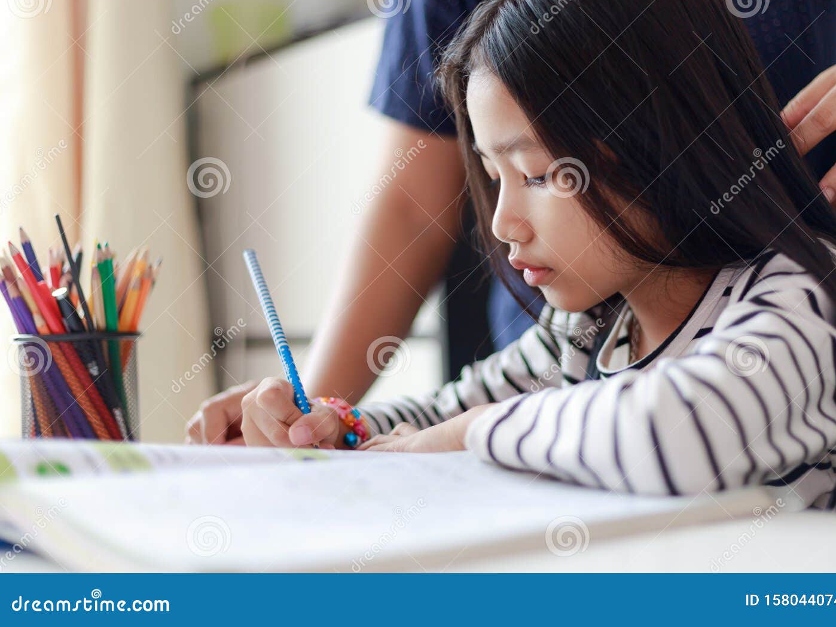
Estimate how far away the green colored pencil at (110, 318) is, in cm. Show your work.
Opposite edges: (104, 245), (122, 411)
Real span across the line of sight ~ 13.7 cm
Span in the image = sqrt((122 - 104)**2 + (411 - 245)**2) = 167 px
Focal length ~ 830 px
Distance from the camera = focal length * real span / span in the image = 830 * 13.7 / 167 = 68.1 cm
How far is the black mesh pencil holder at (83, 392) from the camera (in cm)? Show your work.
Opposite edges: (20, 385), (138, 385)
Real span across the line of sight ~ 9.2 cm
Span in the image = 138 - 20 = 118 px
Distance from the camera = focal length * real span / span in the image = 830 * 9.2 / 118 = 64.7 cm
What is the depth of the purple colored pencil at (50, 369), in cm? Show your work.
Opposite edges: (10, 303), (83, 438)
Real span across the line of sight ~ 12.0 cm
Span in the image = sqrt((83 - 10)**2 + (438 - 303)**2) = 153 px
Distance from the camera = focal length * real span / span in the image = 830 * 12.0 / 153 = 65.1 cm
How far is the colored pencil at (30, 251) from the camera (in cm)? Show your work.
Opposite edges: (20, 227), (40, 281)
Real span across the line of sight ~ 4.8 cm
Span in the image = sqrt((40 - 20)**2 + (281 - 227)**2) = 58 px
Distance from the camera = focal length * real span / span in the image = 830 * 4.8 / 58 = 68.7 cm
